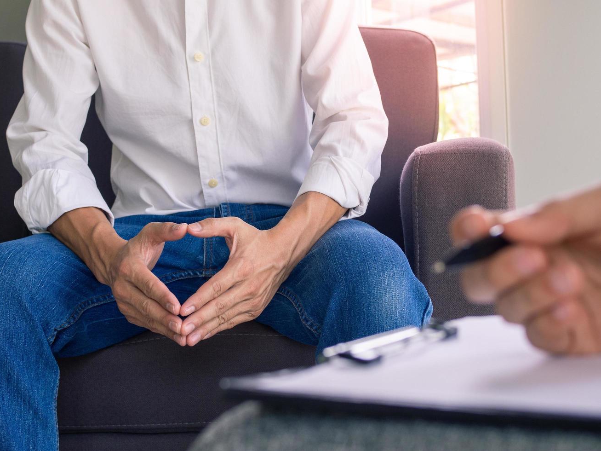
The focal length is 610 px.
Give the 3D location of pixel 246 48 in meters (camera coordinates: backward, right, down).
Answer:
(-1.10, -0.10, -0.32)

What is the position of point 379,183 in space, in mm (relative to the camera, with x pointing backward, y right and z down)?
(-1419, 183, -98)

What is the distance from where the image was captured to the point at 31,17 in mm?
1145

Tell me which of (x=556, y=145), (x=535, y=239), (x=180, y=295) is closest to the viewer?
(x=535, y=239)

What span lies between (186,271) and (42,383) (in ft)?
0.83

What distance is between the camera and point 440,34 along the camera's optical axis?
98.0 inches

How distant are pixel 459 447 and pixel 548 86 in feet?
7.12

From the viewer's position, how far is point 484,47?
235 centimetres

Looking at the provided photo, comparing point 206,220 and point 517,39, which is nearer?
point 206,220

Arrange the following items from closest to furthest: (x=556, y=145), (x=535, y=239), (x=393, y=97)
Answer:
1. (x=535, y=239)
2. (x=393, y=97)
3. (x=556, y=145)

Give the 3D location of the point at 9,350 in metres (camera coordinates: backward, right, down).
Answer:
(-0.77, -0.36, 0.16)

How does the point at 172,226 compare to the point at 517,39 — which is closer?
the point at 172,226

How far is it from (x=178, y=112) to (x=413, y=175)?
1.41 feet

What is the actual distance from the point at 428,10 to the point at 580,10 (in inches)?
25.6

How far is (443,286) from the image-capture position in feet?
3.50

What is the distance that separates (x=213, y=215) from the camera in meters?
1.04

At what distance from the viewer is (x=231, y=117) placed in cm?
109

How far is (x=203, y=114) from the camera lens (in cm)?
108

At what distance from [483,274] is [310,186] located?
2.18 feet

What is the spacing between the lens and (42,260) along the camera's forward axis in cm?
87

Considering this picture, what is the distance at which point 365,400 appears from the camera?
22cm

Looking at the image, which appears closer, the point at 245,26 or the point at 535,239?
the point at 535,239

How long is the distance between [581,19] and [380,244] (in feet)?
5.25
